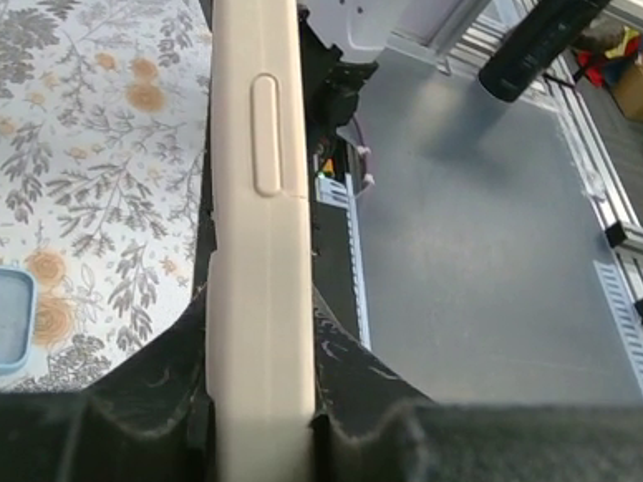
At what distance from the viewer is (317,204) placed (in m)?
0.63

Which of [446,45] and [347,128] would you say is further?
[446,45]

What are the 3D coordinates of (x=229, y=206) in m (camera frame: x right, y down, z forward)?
(-0.012, -0.005, 0.084)

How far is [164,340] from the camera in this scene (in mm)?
101

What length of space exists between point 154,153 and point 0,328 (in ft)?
0.72

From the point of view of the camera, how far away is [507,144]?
0.87 metres

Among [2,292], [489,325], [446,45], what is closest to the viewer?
[2,292]

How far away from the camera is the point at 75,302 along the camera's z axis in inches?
18.32

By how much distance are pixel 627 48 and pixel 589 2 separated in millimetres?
2737

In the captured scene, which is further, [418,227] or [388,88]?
[388,88]

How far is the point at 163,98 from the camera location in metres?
0.62

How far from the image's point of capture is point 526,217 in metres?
0.80

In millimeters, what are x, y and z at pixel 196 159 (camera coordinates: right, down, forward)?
(-119, -77, 602)

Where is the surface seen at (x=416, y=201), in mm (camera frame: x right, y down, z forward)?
(103, -44, 717)

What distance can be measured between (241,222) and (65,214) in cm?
46.1

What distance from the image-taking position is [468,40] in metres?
1.00

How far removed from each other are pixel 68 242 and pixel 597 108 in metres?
3.04

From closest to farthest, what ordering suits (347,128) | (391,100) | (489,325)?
(489,325) → (347,128) → (391,100)

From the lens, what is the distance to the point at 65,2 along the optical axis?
63.8cm

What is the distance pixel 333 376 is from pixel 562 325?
2.216ft

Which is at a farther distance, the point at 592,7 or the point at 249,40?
the point at 592,7

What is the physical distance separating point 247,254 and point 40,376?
15.59 inches

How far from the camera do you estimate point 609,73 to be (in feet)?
10.79
